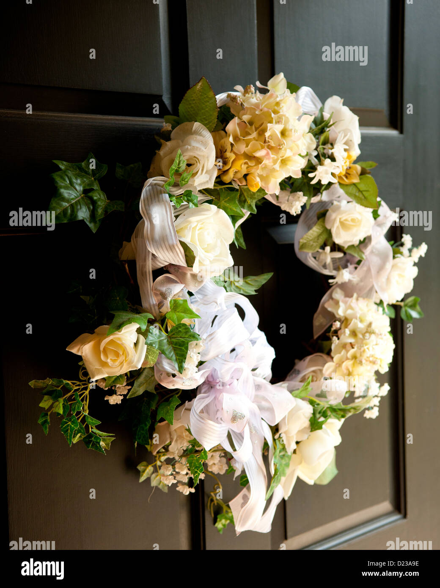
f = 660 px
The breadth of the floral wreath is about 449 millimetres.
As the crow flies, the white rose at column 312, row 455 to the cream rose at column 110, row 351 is 324 millimetres.
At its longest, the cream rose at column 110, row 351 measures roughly 81 millimetres.
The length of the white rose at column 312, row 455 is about 125 millimetres.
